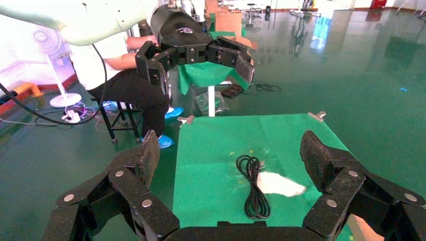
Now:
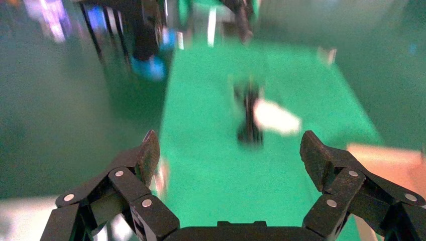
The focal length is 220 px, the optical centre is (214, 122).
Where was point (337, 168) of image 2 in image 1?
on the gripper
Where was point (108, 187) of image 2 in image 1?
on the gripper
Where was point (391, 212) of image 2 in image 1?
on the gripper
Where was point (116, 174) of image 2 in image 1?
on the gripper
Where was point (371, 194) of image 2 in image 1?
on the gripper
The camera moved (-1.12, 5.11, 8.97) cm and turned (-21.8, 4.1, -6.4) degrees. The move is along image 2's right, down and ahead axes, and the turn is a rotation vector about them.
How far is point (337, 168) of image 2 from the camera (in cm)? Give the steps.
Match in image 1: it moves with the camera, so can't triangulate
Estimated depth ≈ 10.5 cm
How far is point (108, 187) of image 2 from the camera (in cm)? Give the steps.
Match in image 1: it moves with the camera, so can't triangulate
Estimated depth ≈ 10.0 cm
